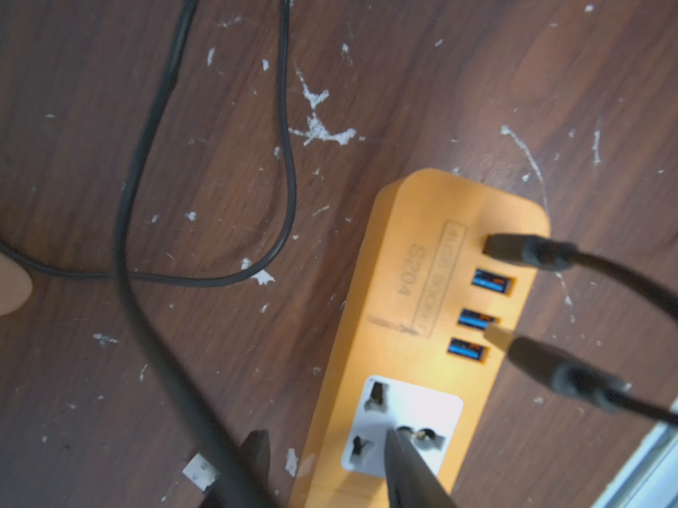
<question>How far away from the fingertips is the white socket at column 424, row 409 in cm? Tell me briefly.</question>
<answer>Looks like 3.4 cm.</answer>
